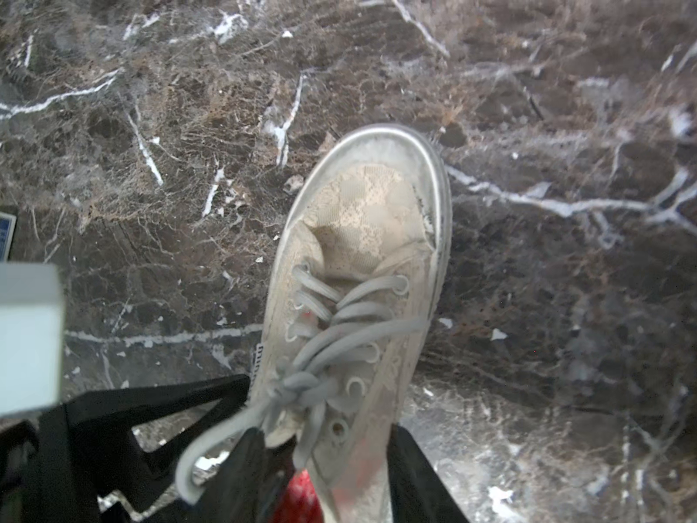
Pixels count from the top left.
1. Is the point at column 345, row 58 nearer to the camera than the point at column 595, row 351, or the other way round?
point at column 595, row 351
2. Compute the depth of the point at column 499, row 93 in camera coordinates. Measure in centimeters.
20.1
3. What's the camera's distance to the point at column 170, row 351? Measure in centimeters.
21.4
